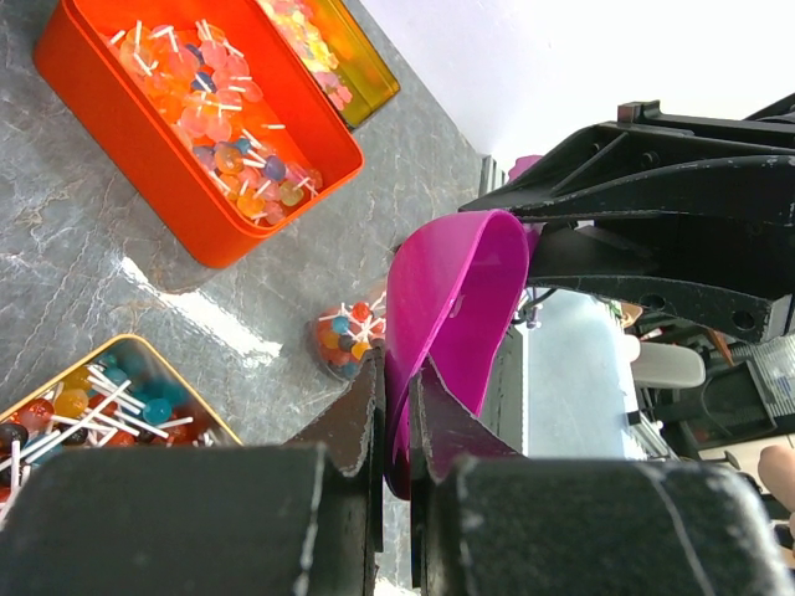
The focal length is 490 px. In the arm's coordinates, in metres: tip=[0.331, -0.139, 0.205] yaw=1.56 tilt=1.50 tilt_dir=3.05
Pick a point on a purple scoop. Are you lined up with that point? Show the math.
Purple scoop: pixel (460, 270)
Going straight down, the gripper lands at: (141, 475)
Offset right in the image ≈ -0.003 m
Offset up in the image ≈ 0.018 m
Image right, in the arm's axes = (cos(yaw), sin(yaw)) = (cos(1.56), sin(1.56)) = (0.011, 1.000)
Image up, in the arm's axes = (-sin(yaw), cos(yaw)) = (-1.000, 0.011)
Move = offset right · image right + offset up · image up = -0.003 · (0.011, 1.000) + 0.018 · (-1.000, 0.011) = (-0.018, -0.003) m
Goal = tip + move = (0.331, -0.139) + (-0.018, -0.003) = (0.313, -0.142) m
Length of the move = √((-0.018)² + (-0.003)²) = 0.018 m
Lined up (within 0.02 m)? 0.018 < 0.02, so yes
